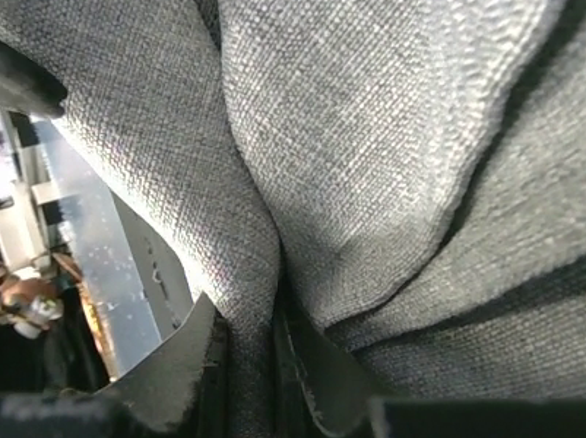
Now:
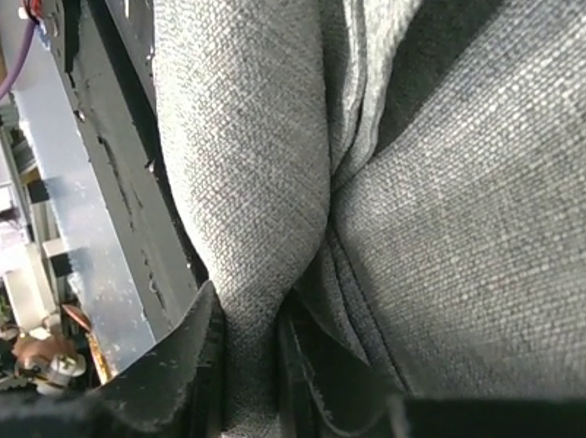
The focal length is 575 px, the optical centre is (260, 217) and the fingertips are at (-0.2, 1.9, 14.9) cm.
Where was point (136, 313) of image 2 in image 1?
[135, 288]
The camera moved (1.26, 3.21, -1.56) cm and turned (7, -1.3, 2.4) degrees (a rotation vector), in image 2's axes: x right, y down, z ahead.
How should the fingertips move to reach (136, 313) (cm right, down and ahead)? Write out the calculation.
Match in image 1: (135, 288)
Lens distortion: small
Without the rotation = (135, 288) rotated by (-7, 1.3, -2.4) degrees = (150, 365)
Parallax in y = 365 − 313 = 52 px
Pixels from centre = 365 − 217 = 148 px
Depth = (focal length × move down − pixels from centre × move ahead) ÷ parallax = (575 × 3.21 − 148 × (-1.56)) ÷ 52 = (1845.75 − (-230.88)) ÷ 52 = 2076.63 ÷ 52 = 39.9 cm
Right of the camera = (x − centre x) × depth ÷ focal length = (136 − 260) × 39.9 ÷ 575 = -8.6 cm
Down from the camera = (y − centre y) × depth ÷ focal length = (313 − 217) × 39.9 ÷ 575 = 6.7 cm
From the fingertips = (right, down, depth) − fingertips = (-8.6, 6.7, 39.9) − (-0.2, 1.9, 14.9) = (-8.4, 4.8, 25.0) cm
Is that point where the fingertips would close? no
